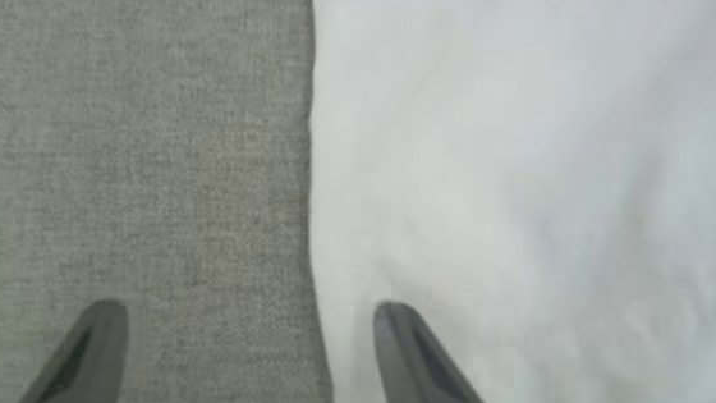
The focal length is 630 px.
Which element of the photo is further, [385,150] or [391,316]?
[385,150]

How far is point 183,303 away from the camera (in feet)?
0.39

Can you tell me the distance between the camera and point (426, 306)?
0.415 feet

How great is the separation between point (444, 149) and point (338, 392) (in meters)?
0.05

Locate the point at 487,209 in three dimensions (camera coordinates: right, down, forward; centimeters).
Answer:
(2.5, 0.2, 13.4)

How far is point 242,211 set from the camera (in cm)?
12.9

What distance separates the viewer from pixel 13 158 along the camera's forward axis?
0.12 m

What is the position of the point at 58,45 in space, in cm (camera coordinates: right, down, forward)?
(-6.8, -3.6, 13.9)

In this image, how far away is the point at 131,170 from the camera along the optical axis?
128 millimetres

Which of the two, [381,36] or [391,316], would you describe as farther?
[381,36]

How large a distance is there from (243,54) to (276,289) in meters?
0.06

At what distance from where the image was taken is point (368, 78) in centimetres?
14.5

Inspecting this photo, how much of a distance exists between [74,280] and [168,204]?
0.03 meters

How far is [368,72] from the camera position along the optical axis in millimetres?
146

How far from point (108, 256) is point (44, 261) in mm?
13

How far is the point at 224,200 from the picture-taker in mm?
130

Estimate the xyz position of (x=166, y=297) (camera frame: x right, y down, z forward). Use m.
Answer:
(-0.037, 0.019, 0.118)

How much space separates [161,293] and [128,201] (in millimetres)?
22

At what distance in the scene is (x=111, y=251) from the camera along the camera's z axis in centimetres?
12.0

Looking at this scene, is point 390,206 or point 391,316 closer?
point 391,316

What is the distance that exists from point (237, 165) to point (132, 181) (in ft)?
0.07
